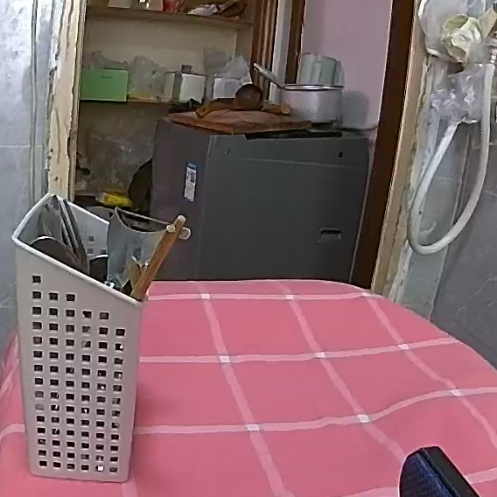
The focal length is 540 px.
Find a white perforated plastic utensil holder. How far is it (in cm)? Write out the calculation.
Pixel: (80, 332)
Endpoints: (18, 341), (138, 335)
Size in pixels = √((138 − 18)² + (341 − 335)²) = 120 px
True size ≈ 7.1 cm
Depth = focal length × true size ÷ size in pixels = 540 × 7.1 ÷ 120 = 31.9 cm
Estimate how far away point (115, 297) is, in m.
0.29
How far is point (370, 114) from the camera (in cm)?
143.4
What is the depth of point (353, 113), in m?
1.53
